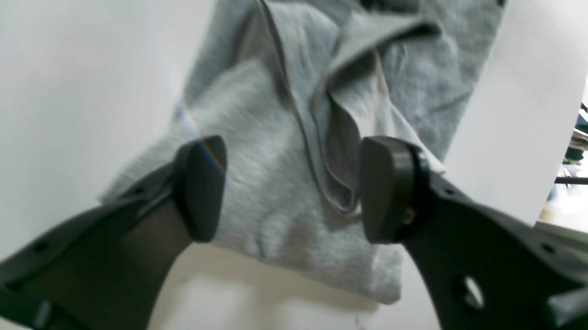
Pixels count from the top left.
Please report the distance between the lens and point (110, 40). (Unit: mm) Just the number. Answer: 185
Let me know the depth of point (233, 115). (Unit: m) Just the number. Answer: 0.159
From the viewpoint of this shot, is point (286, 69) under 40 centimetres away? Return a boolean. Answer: True
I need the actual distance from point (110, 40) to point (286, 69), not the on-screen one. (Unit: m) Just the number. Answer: 0.140
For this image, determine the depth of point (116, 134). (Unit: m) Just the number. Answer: 0.187
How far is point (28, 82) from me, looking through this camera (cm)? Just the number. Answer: 18.1
